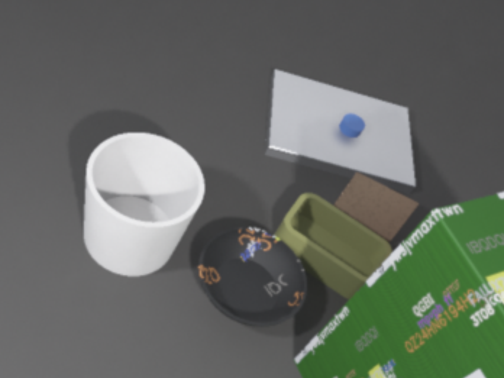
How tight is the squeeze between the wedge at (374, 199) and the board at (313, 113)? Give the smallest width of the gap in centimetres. 4.2 cm
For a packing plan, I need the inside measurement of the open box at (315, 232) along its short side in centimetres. 4.0 cm
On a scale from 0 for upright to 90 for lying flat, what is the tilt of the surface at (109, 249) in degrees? 5°
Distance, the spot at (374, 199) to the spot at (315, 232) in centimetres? 5.6 cm
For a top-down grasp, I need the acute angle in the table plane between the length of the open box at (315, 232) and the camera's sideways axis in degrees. 29°
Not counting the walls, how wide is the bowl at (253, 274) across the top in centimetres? 7.9 cm
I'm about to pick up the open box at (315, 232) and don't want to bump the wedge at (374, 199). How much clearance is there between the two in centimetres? 1.4 cm
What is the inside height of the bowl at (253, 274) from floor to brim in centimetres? 1.9 cm
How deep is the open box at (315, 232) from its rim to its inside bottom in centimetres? 2.4 cm
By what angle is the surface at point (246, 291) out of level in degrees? 0°
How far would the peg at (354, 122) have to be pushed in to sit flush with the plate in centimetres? 0.9 cm
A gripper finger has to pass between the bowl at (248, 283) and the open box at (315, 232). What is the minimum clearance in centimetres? 0.9 cm
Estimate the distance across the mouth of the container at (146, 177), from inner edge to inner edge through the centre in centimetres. 7.3 cm
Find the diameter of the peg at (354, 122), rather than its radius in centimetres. 2.2 cm
